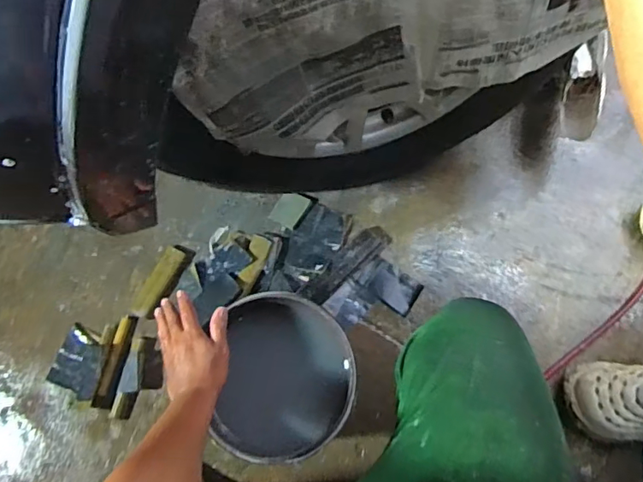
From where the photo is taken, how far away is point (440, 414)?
60.7cm

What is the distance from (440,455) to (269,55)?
1.706ft

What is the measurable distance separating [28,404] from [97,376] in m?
0.164

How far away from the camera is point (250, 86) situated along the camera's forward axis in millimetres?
711

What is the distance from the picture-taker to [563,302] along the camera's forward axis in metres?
1.008

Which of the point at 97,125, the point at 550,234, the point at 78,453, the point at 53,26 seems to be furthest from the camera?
the point at 550,234

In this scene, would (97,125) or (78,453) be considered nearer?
(97,125)

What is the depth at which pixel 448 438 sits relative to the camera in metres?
0.592

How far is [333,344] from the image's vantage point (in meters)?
0.773

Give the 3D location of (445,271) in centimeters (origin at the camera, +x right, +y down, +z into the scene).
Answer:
(24.2, 5.9, 103.6)

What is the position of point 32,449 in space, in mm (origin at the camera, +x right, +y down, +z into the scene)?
(-538, 387, 982)

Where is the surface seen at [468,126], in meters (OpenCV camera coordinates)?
(0.308, -0.238, 1.113)

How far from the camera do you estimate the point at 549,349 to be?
988 millimetres

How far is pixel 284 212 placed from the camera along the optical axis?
3.545 feet

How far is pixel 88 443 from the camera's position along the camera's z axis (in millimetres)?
962

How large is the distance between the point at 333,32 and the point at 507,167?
1.973ft

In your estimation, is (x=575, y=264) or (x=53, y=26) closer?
(x=53, y=26)

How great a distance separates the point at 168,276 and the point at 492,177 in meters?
0.694

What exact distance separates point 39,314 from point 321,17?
80.2cm

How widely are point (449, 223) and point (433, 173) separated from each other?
12.1 cm

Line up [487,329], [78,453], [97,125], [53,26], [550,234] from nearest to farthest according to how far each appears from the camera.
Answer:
[53,26] → [97,125] → [487,329] → [78,453] → [550,234]

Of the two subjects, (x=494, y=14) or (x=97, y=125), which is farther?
(x=494, y=14)

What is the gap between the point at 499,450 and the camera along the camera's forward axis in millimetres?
586
